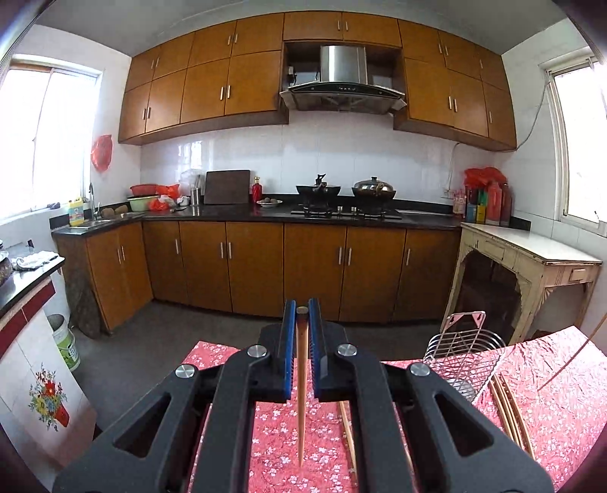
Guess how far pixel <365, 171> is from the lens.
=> 5.9 feet
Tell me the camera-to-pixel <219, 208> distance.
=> 5.6 feet
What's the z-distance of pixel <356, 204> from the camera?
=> 5.2 feet
